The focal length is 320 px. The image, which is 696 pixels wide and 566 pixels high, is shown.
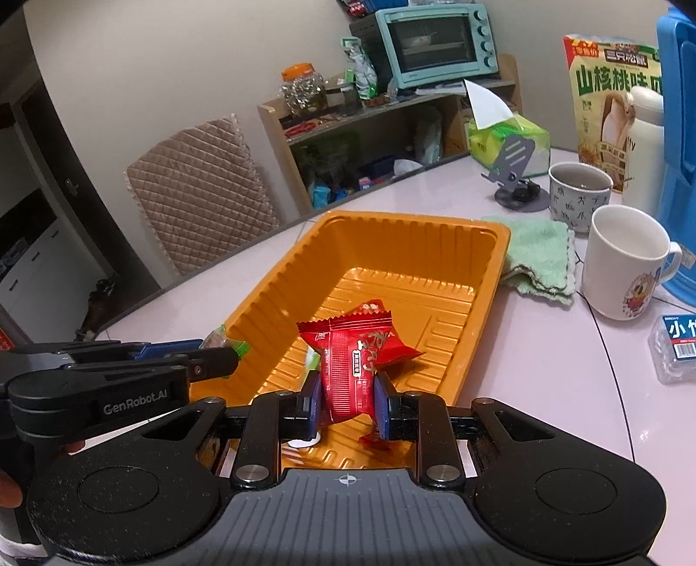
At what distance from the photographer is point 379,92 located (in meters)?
1.00

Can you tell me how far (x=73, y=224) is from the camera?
211.2 centimetres

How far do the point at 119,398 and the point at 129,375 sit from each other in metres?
0.02

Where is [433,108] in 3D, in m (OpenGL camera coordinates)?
(0.304, 0.678, -0.972)

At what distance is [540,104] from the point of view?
2.788ft

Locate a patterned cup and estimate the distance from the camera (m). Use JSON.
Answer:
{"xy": [579, 194], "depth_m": 0.283}

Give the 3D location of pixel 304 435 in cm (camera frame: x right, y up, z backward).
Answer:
(-1.3, -4.0, -9.1)

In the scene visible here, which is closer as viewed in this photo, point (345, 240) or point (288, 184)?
point (345, 240)

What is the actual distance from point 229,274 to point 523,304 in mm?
409

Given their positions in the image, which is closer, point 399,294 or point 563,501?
point 563,501

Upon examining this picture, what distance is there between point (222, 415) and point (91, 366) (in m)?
0.09

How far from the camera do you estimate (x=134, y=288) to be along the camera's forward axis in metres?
2.25

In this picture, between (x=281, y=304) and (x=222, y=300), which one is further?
(x=222, y=300)

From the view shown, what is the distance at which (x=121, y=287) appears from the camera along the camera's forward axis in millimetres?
2357

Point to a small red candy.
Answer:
(374,438)

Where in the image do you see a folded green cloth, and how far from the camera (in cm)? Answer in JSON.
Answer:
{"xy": [540, 257], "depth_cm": 28.8}

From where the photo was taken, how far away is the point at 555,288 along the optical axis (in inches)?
10.39

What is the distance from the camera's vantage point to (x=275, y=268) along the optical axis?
0.33 metres

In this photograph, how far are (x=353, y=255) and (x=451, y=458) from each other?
1.109 ft

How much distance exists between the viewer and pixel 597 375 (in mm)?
211

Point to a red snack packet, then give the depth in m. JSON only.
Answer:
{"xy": [350, 366], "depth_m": 0.141}

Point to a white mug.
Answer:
(627, 261)
